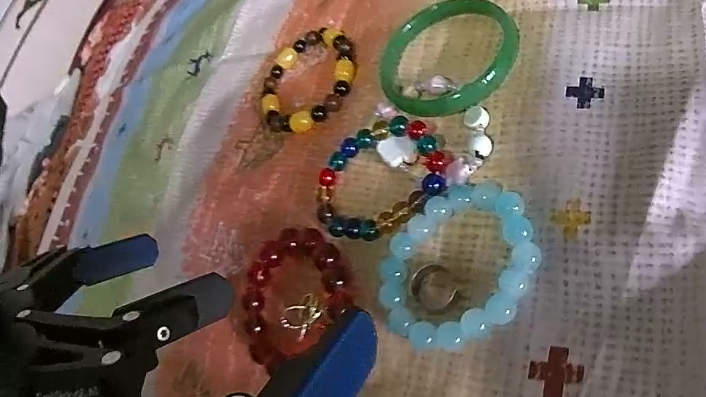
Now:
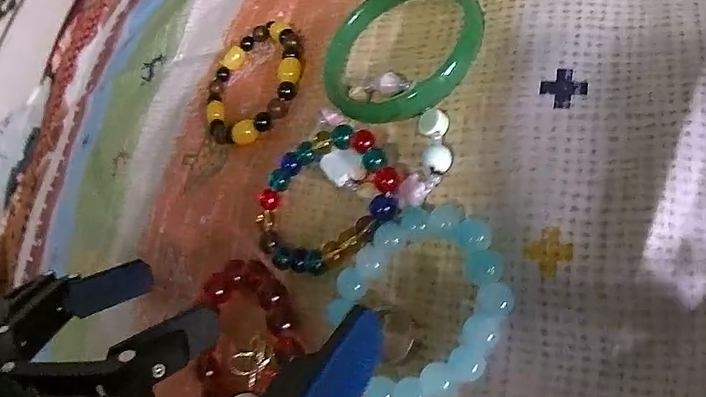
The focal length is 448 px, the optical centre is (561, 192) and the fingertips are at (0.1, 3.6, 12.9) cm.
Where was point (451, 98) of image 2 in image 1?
[491, 98]
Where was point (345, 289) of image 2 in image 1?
[397, 250]
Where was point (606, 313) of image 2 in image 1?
[616, 266]
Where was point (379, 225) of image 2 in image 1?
[429, 198]
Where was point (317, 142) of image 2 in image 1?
[374, 130]
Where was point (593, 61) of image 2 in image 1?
[609, 71]
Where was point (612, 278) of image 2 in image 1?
[621, 238]
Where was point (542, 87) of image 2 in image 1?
[568, 91]
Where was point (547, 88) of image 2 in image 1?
[571, 92]
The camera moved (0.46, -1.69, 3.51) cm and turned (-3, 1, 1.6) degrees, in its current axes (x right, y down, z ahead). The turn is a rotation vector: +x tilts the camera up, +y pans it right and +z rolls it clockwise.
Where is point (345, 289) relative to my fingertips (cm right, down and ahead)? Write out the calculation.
Match in image 1: (397, 250)
Lens distortion: too large to triangulate
Estimated depth ≈ 14.2 cm
Right of the camera ≈ -7.6 cm
Down from the camera ≈ 3.4 cm
From the fingertips = (right, down, depth) - fingertips = (-7.6, 3.4, 14.2) - (0.1, 3.6, 12.9) = (-7.7, -0.2, 1.3) cm
Between the fingers? no
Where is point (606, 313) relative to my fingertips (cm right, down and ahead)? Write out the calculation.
Match in image 1: (616, 266)
Lens distortion: small
Without the rotation = (616, 266) rotated by (3, -1, -1.6) degrees = (609, 241)
Shift in y = 241 - 313 = -72 px
Pixels from centre = 241 - 192 = 49 px
Depth = (focal length · move down - pixels from centre · move ahead) / shift = (448 · (-1.69) - 49 · 3.51) / (-72) = (-757.12 - 171.99) / (-72) = -929.11 / (-72) = 12.9 cm
Right of the camera = (x - centre x) · depth / focal length = (606 - 561) · 12.9 / 448 = 1.3 cm
Down from the camera = (y - centre y) · depth / focal length = (313 - 192) · 12.9 / 448 = 3.5 cm
From the fingertips = (right, down, depth) - fingertips = (1.3, 3.5, 12.9) - (0.1, 3.6, 12.9) = (1.2, -0.1, 0.0) cm
Between the fingers? yes
